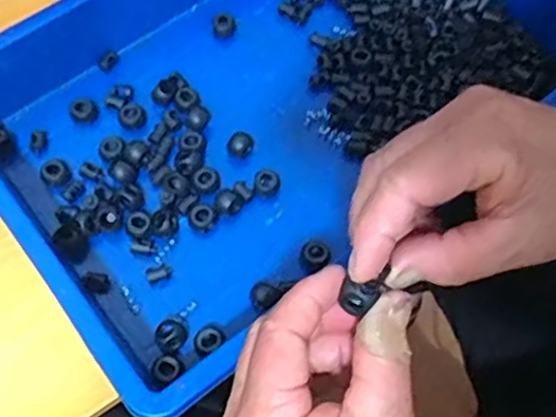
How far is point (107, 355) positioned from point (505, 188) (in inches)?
7.87

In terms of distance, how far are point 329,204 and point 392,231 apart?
171 millimetres

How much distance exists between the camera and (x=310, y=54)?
18.35 inches

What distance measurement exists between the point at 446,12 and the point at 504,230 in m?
0.259

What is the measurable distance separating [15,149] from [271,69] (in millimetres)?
181

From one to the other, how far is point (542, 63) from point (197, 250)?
259 millimetres

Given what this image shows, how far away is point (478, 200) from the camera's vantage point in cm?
25.9

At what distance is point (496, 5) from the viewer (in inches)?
18.42

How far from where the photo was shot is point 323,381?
29.7 centimetres

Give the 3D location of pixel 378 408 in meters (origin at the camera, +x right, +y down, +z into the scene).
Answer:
(0.037, 0.075, 0.249)

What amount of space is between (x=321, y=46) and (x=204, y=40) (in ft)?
0.275

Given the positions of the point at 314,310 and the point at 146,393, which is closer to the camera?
the point at 314,310

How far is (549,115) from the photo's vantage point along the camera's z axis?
0.822 feet

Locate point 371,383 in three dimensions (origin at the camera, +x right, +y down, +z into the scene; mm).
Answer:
(35, 67, 253)

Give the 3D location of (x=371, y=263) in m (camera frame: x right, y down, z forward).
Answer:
(0.035, 0.021, 0.254)

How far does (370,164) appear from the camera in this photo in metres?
0.268

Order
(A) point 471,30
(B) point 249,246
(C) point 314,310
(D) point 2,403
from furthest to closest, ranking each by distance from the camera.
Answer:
(A) point 471,30
(B) point 249,246
(D) point 2,403
(C) point 314,310

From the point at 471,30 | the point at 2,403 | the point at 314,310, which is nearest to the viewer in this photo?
the point at 314,310

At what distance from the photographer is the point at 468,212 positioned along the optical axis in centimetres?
26.3

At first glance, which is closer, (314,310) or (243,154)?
(314,310)

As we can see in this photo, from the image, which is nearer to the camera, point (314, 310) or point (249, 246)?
point (314, 310)

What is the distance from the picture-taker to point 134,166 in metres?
0.414

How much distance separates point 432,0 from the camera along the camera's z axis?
0.469m
